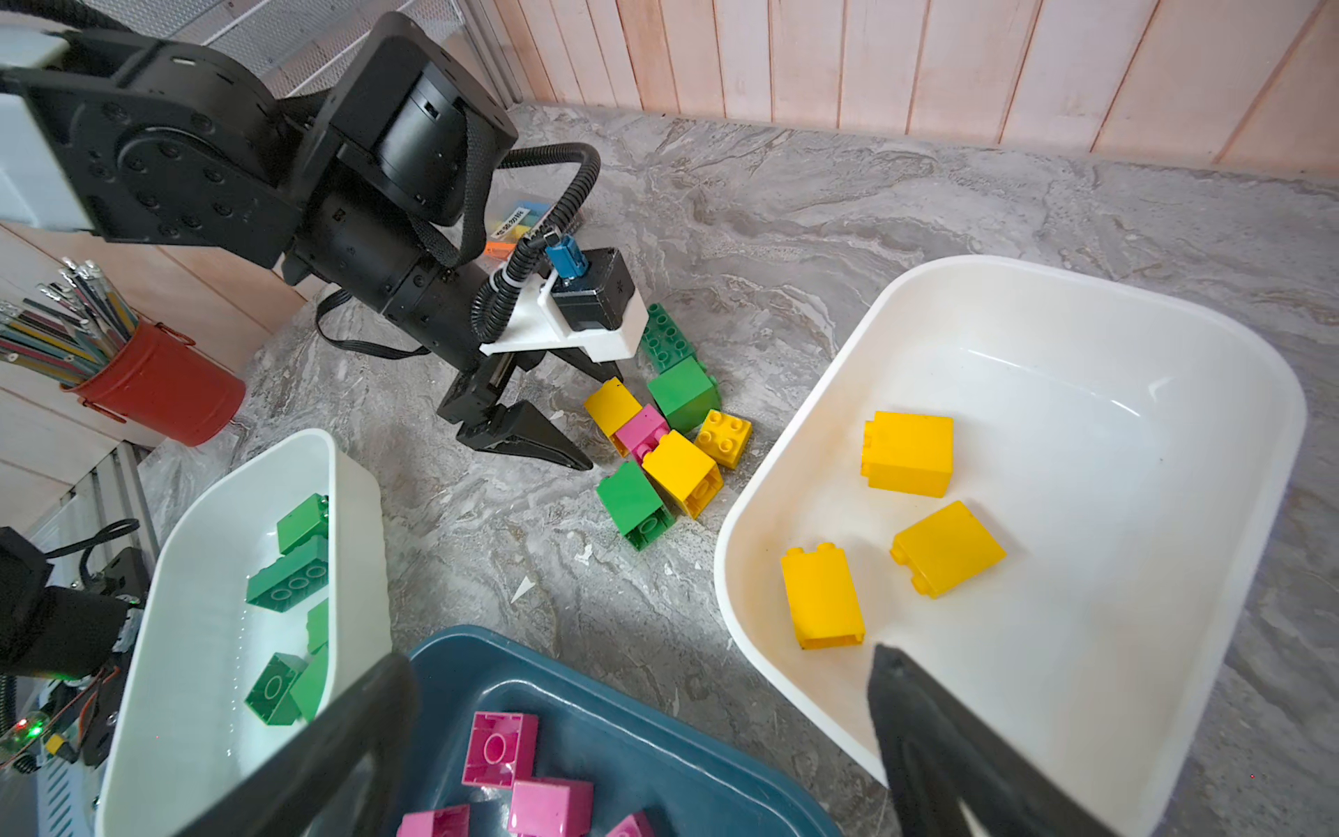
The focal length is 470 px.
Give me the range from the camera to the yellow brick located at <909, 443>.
25.6 cm
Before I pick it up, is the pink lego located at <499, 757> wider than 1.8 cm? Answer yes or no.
yes
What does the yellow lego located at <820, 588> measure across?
3.3 cm
